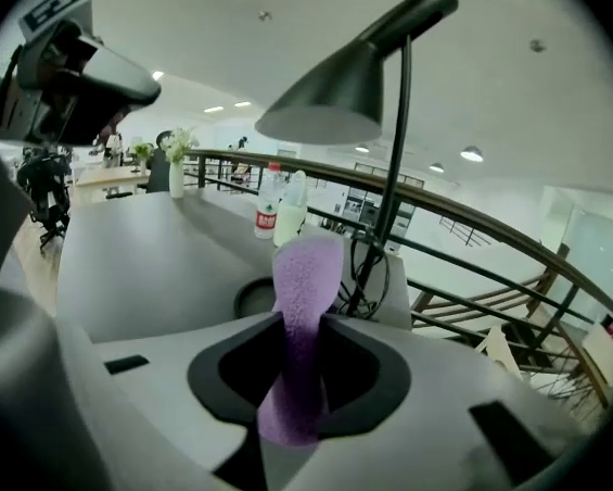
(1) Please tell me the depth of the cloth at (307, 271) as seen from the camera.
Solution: 10.4 centimetres
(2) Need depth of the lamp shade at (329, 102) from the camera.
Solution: 10.4 centimetres
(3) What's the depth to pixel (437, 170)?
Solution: 456.0 centimetres
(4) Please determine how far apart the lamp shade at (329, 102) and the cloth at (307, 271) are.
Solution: 13.3 centimetres
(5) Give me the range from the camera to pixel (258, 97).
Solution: 257.4 centimetres
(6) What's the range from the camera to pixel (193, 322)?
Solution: 22.4 centimetres
